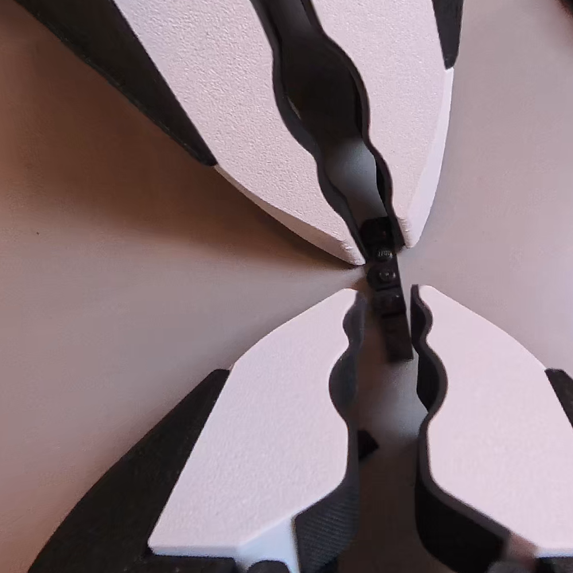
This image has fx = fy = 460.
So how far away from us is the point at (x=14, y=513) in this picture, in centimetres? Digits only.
18.2
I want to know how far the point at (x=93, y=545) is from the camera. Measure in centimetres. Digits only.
6.8
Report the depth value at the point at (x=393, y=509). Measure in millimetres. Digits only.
140
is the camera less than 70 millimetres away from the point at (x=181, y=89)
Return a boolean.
false
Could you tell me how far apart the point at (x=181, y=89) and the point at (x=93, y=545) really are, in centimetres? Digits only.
9.8
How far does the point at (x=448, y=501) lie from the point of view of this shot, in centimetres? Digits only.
6.3
